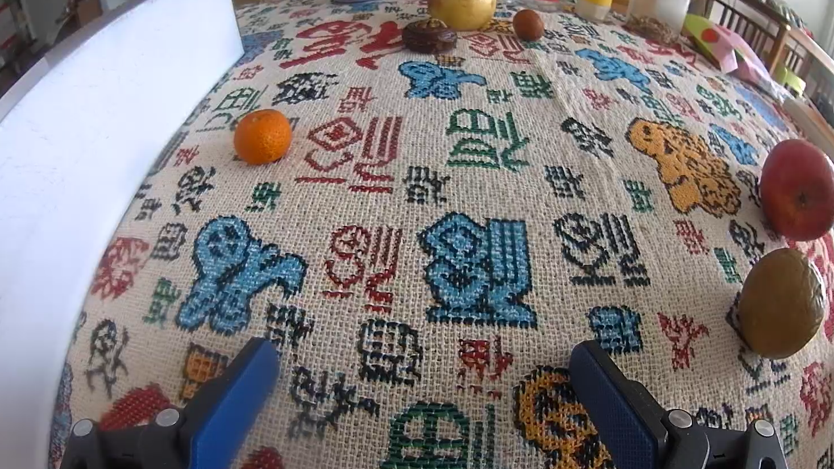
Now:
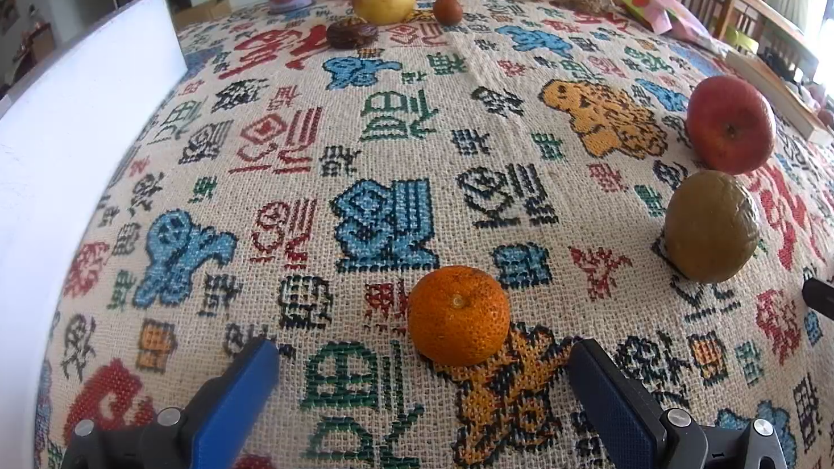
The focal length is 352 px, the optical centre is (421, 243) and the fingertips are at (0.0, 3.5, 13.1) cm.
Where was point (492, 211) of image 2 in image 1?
[589, 266]
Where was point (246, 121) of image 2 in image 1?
[314, 121]
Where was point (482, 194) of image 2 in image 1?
[579, 246]
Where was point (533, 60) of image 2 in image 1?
[616, 92]
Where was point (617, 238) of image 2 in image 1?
[698, 305]
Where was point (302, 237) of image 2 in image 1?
[386, 274]
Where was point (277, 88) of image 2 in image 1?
[348, 88]
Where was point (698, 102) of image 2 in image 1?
[776, 165]
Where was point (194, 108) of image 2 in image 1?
[251, 97]
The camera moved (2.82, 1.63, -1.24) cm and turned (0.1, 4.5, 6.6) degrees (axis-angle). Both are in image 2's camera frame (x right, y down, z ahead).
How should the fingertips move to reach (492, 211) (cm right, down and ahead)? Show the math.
Same point in image 1: (589, 266)
Lens distortion: too large to triangulate
Depth ≈ 15.0 cm
Right of the camera = (x - centre x) · depth / focal length = (492 - 421) · 15.0 / 352 = 3.0 cm
Down from the camera = (y - centre y) · depth / focal length = (211 - 243) · 15.0 / 352 = -1.4 cm
Offset = (right, down, depth) - fingertips = (3.0, -1.4, 15.0) - (0.0, 3.5, 13.1) = (3.0, -4.9, 1.9) cm
Is that point where the fingertips would close? no
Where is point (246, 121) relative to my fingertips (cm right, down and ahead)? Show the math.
Same point in image 1: (314, 121)
Lens distortion: too large to triangulate
Depth ≈ 19.9 cm
Right of the camera ≈ -11.4 cm
Down from the camera ≈ -7.9 cm
Offset = (right, down, depth) - fingertips = (-11.4, -7.9, 19.9) - (0.0, 3.5, 13.1) = (-11.4, -11.4, 6.8) cm
Is that point where the fingertips would close? no
